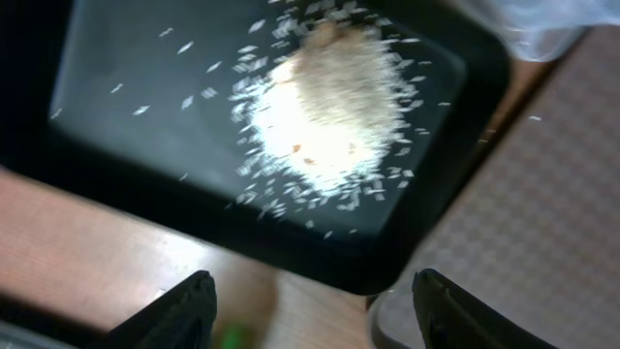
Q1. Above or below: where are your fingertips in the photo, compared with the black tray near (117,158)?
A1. below

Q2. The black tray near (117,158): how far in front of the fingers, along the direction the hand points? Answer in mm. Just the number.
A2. 131

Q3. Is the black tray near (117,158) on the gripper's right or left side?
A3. left

